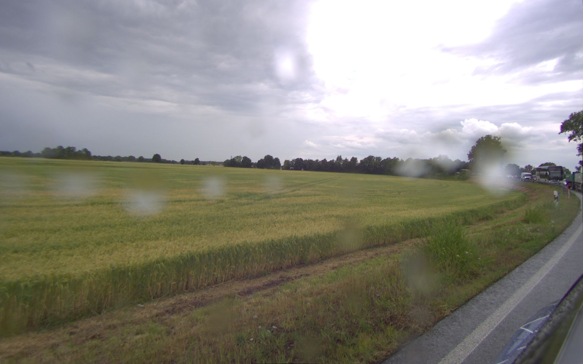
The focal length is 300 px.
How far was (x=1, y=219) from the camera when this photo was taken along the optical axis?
9.95 m

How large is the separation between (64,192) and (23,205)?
7.71 metres

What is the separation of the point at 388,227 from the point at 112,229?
886 cm

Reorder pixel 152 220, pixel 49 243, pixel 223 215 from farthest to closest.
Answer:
pixel 223 215 > pixel 152 220 > pixel 49 243

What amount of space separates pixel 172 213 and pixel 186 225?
8.51 feet

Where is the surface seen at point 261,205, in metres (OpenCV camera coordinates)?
(-1.49, 1.49, 17.50)

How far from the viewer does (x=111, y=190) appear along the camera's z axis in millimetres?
23532

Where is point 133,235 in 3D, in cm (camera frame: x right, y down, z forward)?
(-425, 151, 830)

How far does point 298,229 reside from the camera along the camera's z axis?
9875 millimetres

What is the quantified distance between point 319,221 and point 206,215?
4632mm

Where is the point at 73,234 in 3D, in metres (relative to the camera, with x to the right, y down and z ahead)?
(-5.82, 1.45, 8.20)

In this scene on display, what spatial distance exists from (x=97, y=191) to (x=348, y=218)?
19.0 m

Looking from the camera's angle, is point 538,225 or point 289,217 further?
point 289,217

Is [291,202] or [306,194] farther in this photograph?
[306,194]

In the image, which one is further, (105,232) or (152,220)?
(152,220)

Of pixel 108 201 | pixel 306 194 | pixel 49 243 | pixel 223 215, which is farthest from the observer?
pixel 306 194

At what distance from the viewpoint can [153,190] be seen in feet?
82.0

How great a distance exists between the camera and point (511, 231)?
8548 millimetres

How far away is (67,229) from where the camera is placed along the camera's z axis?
8.80 m

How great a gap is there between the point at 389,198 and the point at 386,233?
14468 millimetres

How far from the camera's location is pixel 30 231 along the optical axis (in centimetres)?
837

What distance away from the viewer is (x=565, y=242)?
7.11m

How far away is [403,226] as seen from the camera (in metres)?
11.0
